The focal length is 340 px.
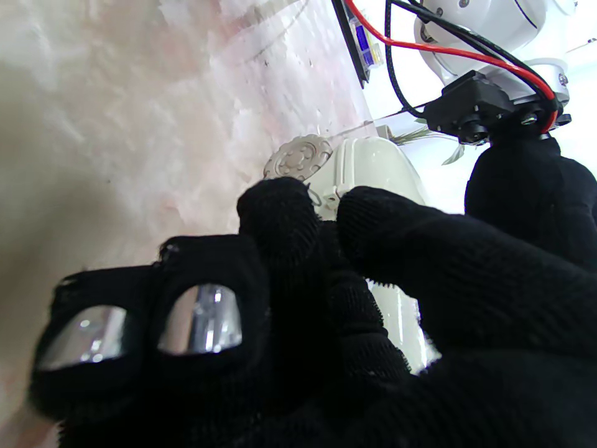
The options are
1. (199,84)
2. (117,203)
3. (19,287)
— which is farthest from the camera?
(199,84)

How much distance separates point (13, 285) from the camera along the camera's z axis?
102 mm

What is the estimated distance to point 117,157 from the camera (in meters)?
0.152

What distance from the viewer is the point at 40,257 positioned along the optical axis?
0.112 m

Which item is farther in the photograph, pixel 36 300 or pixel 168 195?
pixel 168 195

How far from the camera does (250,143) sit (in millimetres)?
282

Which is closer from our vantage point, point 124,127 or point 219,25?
point 124,127

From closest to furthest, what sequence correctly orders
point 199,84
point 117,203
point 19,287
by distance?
1. point 19,287
2. point 117,203
3. point 199,84

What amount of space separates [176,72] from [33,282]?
15.1cm

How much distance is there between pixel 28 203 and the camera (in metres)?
0.112

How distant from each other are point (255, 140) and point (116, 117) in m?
0.144

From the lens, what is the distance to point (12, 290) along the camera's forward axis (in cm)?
10.2

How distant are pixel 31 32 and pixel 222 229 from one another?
0.430 feet

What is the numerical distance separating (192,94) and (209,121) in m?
0.021

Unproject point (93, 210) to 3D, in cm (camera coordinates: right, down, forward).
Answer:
(-8.3, -0.6, 13.5)

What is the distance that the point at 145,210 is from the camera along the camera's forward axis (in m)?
0.160

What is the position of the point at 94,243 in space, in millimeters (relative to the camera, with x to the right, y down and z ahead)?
(-81, 8, 132)

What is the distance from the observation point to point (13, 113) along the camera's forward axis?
0.114m

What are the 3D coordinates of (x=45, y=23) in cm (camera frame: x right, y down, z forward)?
(-10.3, -8.2, 13.3)

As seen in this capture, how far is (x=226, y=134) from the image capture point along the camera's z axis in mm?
247

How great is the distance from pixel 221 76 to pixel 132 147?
12.8cm

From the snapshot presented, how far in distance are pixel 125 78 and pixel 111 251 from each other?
3.57 inches

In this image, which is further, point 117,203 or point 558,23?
point 558,23
